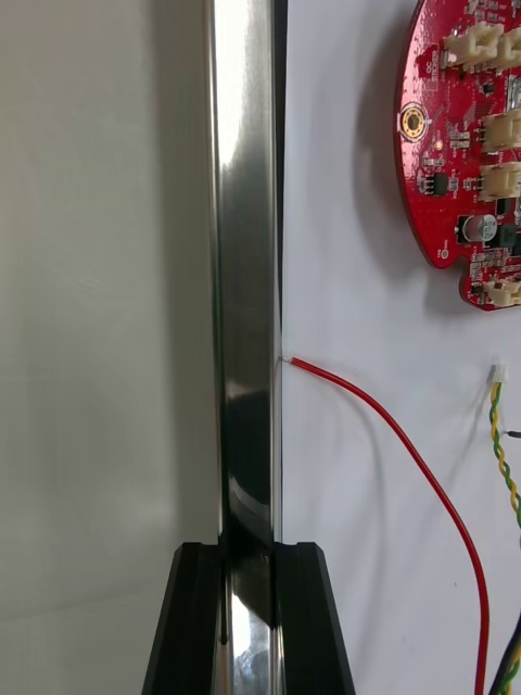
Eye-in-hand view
Q1. How far into the scene is the spot at pixel (179, 528), counting from the camera (cm)?
A1. 13.1 centimetres

Q2. From this vantage point, how far off is the spot at pixel (76, 646) (cm)?
A2. 13.1 centimetres

Q3. Given 13 centimetres, is the spot at pixel (76, 109) nearer the camera than that?
A3. yep

Q4. Of the spot at pixel (143, 324) and the spot at pixel (295, 520), which one is farther from the camera?
A4. the spot at pixel (295, 520)

Q5. What's the camera's distance to the spot at pixel (144, 367) (cm)?
A5. 11.7 centimetres

Q6. how far away is the spot at pixel (51, 594) from the camera in this shot
Use cm.
A6. 12.5 centimetres

Q7. How far is the spot at pixel (144, 367) to the spot at pixel (76, 646) (cm)?
A7. 9.2 centimetres

Q8. how far apart the spot at pixel (76, 109) and the spot at pixel (51, 594)
Use cm.
A8. 13.2 centimetres

